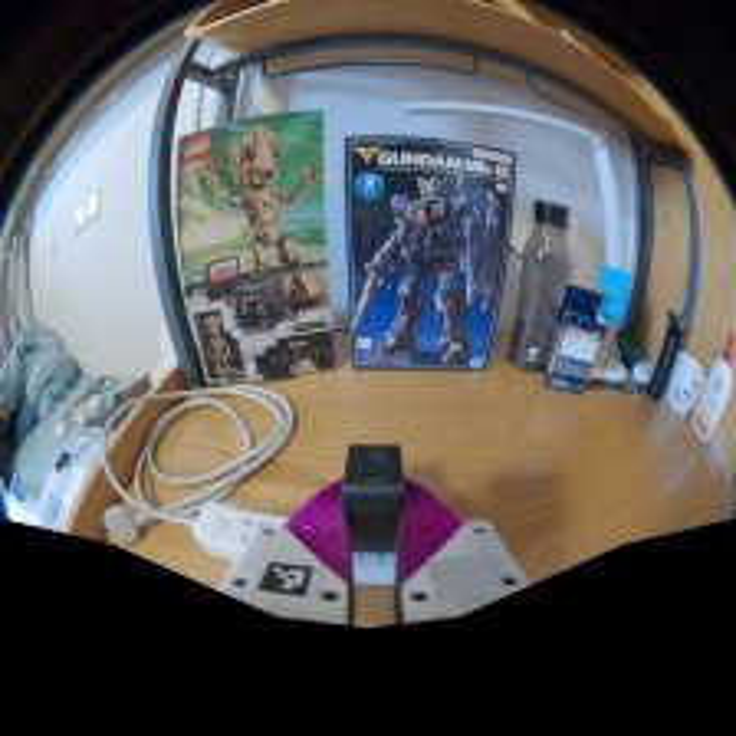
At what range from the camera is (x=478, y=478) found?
11.55 inches

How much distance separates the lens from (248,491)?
0.901ft

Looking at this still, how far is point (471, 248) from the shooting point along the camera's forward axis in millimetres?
332

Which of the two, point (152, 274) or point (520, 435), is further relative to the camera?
point (152, 274)

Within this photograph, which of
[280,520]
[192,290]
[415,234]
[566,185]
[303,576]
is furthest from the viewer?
[566,185]

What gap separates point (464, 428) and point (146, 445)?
1.496 feet

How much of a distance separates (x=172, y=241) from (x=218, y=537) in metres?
0.37

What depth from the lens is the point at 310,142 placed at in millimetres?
267

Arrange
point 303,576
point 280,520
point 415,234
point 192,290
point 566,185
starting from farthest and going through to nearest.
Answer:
point 566,185
point 192,290
point 415,234
point 280,520
point 303,576

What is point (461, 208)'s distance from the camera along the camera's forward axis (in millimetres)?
302

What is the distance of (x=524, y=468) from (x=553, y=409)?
0.15 meters

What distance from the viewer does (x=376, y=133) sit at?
38.1 centimetres

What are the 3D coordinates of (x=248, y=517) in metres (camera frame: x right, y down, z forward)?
(-0.109, 0.135, 0.216)

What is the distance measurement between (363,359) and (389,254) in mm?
165

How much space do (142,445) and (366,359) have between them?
37.0 centimetres

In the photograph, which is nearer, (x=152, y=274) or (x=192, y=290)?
(x=192, y=290)

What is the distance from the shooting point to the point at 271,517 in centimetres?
22.2

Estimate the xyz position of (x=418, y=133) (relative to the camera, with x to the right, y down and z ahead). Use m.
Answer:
(0.089, -0.416, 0.376)

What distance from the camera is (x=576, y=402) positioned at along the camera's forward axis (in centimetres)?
39.8

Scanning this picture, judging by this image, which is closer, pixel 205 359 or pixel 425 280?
pixel 425 280

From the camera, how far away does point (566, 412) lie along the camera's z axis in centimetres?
37.9

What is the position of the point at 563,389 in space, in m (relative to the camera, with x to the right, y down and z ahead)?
(0.339, 0.039, 0.415)

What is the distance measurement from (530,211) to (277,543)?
61.0 cm
